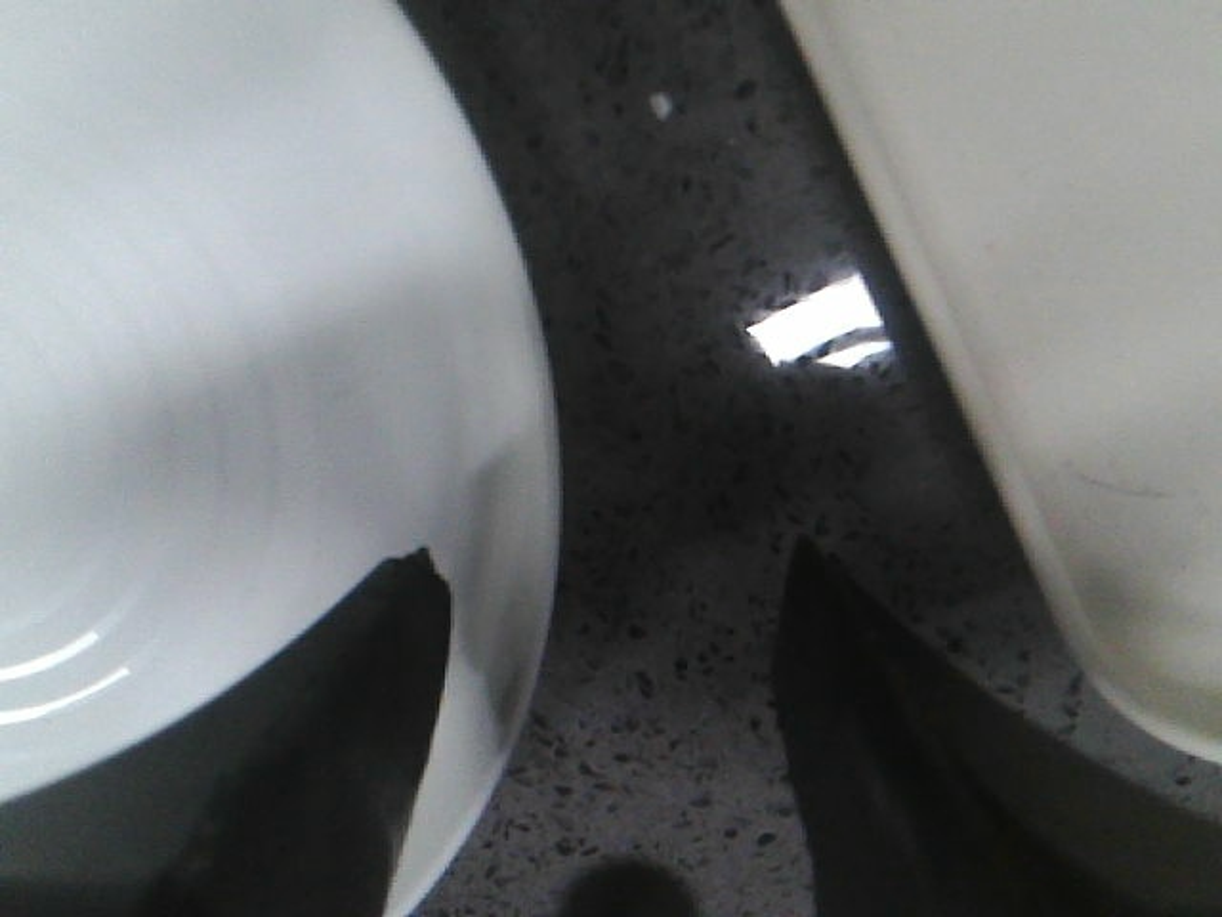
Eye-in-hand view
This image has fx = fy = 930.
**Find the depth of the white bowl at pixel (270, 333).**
Measured from the camera, the white bowl at pixel (270, 333) is 13.0 cm away.

